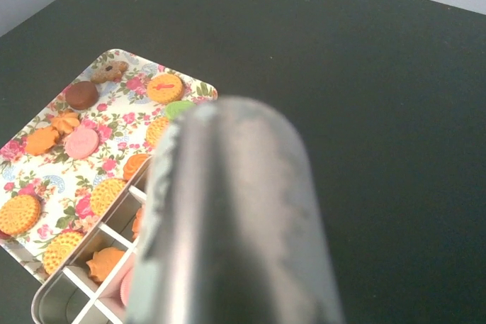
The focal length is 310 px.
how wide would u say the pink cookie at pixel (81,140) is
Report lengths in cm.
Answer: About 4.4 centimeters.
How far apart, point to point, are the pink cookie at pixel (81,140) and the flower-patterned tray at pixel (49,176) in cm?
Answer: Roughly 5.8 centimeters.
